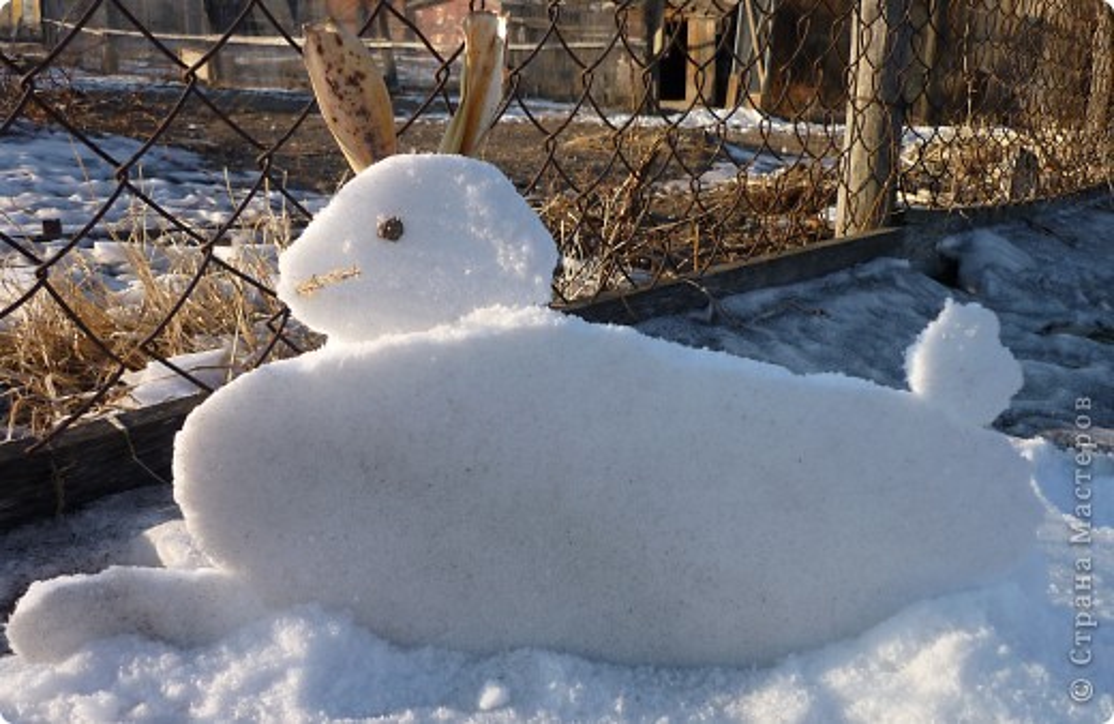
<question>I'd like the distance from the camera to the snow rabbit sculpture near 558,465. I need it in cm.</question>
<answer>Somewhere near 105.1cm.</answer>
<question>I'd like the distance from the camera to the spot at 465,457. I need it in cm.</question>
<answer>Somewhere near 105.3cm.</answer>
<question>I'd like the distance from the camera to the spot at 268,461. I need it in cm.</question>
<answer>Somewhere near 105.4cm.</answer>
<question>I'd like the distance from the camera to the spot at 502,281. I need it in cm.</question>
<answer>Somewhere near 106.8cm.</answer>
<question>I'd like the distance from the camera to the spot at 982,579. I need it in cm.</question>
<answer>Somewhere near 107.7cm.</answer>
